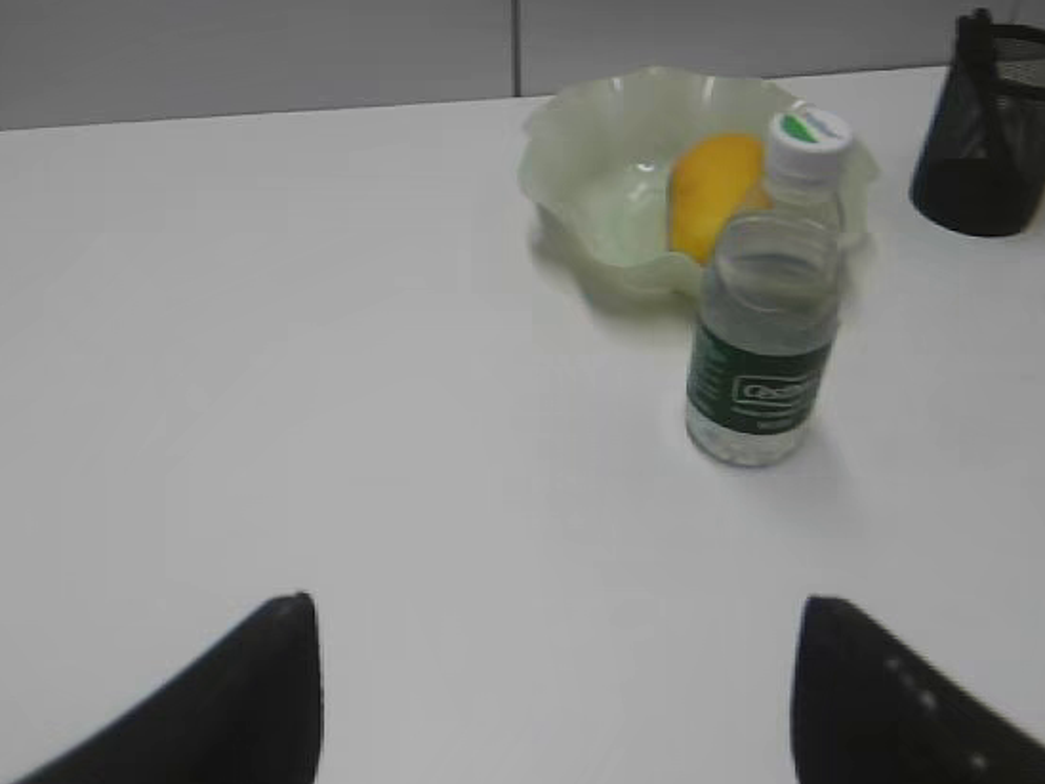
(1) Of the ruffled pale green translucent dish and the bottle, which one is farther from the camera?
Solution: The ruffled pale green translucent dish.
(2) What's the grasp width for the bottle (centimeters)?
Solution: 5.5 centimetres.
